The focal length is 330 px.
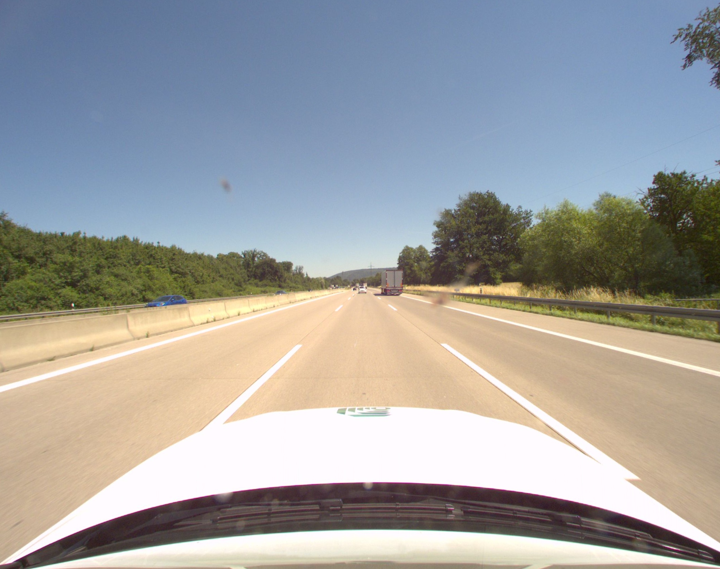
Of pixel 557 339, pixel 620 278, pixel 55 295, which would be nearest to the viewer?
pixel 557 339

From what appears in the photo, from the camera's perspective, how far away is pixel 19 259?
3759 centimetres

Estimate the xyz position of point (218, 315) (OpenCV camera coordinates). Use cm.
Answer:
(-675, 148, 1583)

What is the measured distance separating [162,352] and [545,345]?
930cm

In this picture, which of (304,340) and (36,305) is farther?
(36,305)

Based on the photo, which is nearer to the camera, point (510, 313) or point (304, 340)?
point (304, 340)

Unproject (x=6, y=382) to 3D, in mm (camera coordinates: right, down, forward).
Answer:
(-5887, 1615, 5500)

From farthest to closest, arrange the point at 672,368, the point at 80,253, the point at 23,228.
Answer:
the point at 23,228
the point at 80,253
the point at 672,368

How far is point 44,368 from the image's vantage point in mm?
6422

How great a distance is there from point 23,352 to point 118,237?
79.1m

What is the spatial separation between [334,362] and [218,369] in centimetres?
216

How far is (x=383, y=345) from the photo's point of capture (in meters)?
8.26

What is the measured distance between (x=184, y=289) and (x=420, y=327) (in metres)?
55.6

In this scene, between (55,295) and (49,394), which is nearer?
(49,394)

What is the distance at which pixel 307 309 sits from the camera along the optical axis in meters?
22.2

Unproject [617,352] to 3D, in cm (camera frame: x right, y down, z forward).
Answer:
(554, 144, 712)

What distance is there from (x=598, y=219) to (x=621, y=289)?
16.4 ft

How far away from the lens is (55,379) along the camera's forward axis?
573 cm

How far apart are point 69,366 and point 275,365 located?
14.0ft

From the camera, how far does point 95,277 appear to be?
1533 inches

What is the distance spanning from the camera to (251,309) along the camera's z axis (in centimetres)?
2029

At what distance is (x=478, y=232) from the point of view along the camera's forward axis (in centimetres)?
6545

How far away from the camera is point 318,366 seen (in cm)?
625
